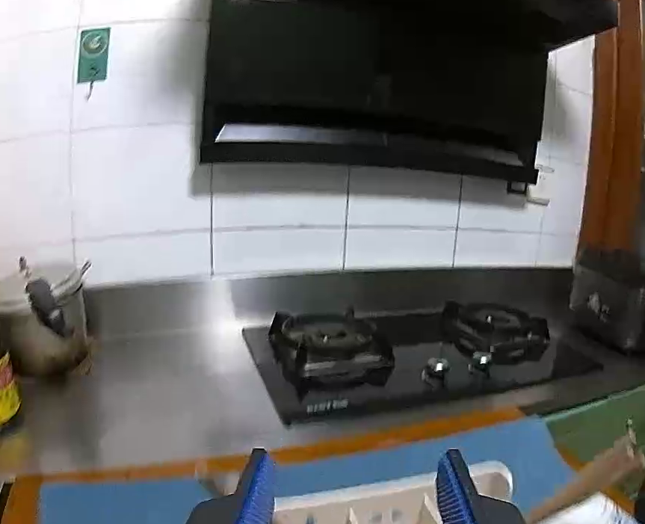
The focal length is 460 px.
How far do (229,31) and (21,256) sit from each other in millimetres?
668

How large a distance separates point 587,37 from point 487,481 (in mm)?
1146

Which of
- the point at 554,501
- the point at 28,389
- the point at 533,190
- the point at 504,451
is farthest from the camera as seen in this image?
the point at 533,190

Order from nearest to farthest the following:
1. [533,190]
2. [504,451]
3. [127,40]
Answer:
1. [504,451]
2. [127,40]
3. [533,190]

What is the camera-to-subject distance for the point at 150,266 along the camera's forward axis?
1.014 m

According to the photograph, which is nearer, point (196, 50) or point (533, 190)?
point (196, 50)

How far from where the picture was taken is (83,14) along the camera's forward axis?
2.733 ft

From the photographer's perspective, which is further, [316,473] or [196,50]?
[196,50]

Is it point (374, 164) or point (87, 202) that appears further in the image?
point (374, 164)

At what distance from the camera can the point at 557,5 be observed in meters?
0.849

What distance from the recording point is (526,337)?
1003 millimetres

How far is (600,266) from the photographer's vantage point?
1048 millimetres

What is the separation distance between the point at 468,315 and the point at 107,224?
2.827 feet

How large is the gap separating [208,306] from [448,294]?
643 millimetres

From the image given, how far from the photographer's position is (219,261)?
1064 mm

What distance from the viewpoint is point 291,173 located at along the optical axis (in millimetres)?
1073

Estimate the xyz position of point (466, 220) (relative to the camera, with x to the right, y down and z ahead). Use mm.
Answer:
(399, -126, 1249)

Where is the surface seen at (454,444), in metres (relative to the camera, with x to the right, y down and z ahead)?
(0.172, 0.234, 0.548)

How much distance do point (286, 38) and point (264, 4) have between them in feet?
0.306

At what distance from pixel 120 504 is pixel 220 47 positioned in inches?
33.33

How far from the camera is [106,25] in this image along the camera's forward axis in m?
0.859

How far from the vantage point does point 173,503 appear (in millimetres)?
440

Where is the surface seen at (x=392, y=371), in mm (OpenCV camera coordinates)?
(134, 210, 863)
